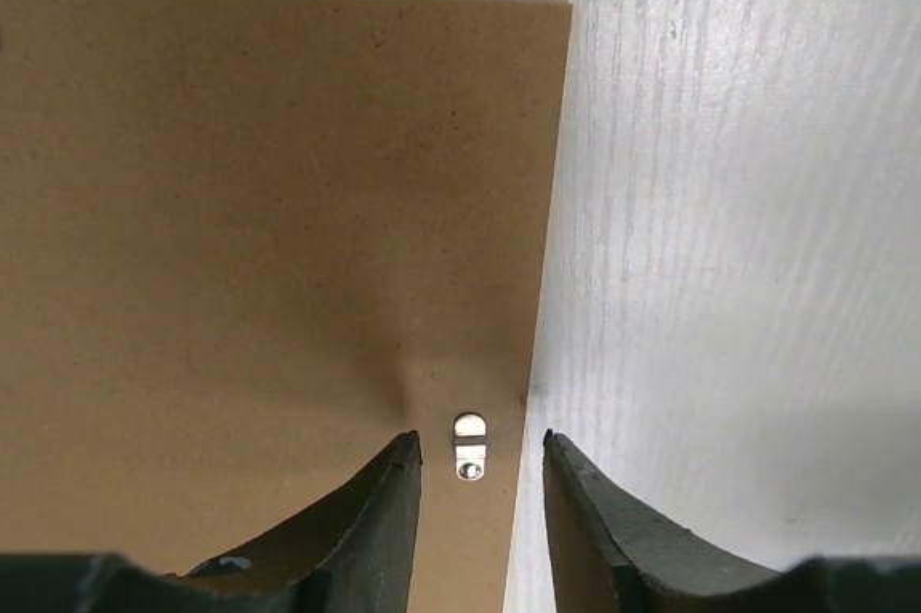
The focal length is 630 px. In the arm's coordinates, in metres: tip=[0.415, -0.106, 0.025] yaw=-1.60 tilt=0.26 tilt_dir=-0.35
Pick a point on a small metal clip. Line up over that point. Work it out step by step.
Small metal clip: at (471, 428)
Spot straight below the gripper: (474, 419)
Offset right in the image ~ -0.001 m
Offset up in the image ~ -0.003 m
Image right, in the arm's axes = (cos(yaw), sin(yaw)) = (cos(-1.60), sin(-1.60)) = (-0.029, -1.000)
Image up, in the arm's axes = (-sin(yaw), cos(yaw)) = (1.000, -0.029)
Move = offset right * image right + offset up * image up = -0.001 * (-0.029, -1.000) + (-0.003) * (1.000, -0.029) = (-0.003, 0.001) m
Target = tip + move = (0.415, -0.106) + (-0.003, 0.001) = (0.412, -0.105) m
Distance to move = sqrt((-0.003)**2 + 0.001**2) = 0.003 m
Lined up before the move (within 0.02 m)? 0.003 < 0.02, so yes
